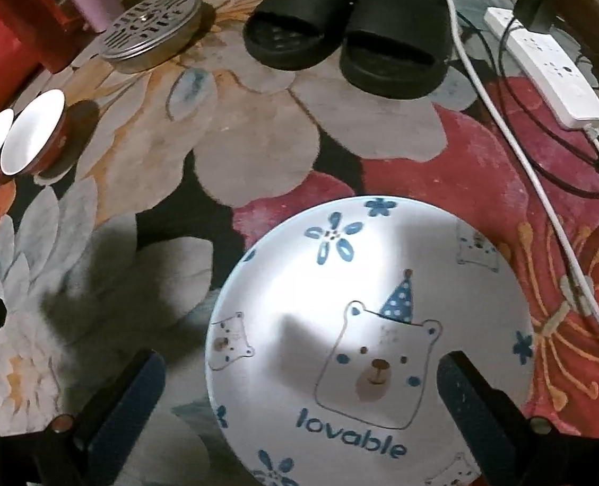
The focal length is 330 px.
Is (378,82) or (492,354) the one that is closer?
(492,354)

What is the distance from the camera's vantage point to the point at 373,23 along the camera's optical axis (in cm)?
24.5

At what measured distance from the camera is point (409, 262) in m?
0.190

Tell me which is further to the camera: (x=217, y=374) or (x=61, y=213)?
(x=61, y=213)

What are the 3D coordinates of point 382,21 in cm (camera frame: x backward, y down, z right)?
(-24.4, -20.6, 7.7)

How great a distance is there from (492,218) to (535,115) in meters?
0.148

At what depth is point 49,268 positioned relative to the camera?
0.255 metres

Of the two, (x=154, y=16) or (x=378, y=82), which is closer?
(x=378, y=82)

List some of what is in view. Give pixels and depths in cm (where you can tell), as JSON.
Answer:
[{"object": "white power strip", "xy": [551, 67]}, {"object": "top plate", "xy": [370, 353], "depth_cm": 18.3}]

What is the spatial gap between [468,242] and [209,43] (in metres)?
0.336

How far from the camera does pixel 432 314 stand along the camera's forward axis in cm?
18.2

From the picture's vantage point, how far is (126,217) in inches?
10.20

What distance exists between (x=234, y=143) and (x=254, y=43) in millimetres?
113

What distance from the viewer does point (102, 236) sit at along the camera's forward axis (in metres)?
0.257

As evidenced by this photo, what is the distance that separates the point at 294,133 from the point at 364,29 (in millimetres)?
121

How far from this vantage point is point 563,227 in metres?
0.221

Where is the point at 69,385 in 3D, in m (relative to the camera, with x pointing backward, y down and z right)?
(-0.221, 0.126, -0.211)

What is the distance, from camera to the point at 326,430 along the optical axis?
17.3 cm
